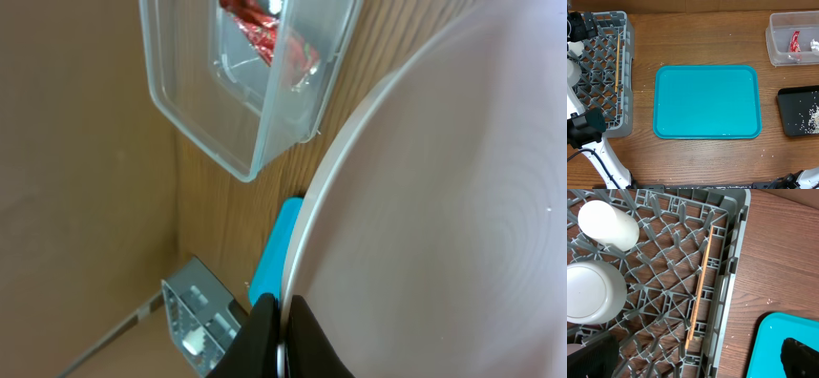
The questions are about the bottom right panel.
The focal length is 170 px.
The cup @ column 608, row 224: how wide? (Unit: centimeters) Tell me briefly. roughly 6.1 cm
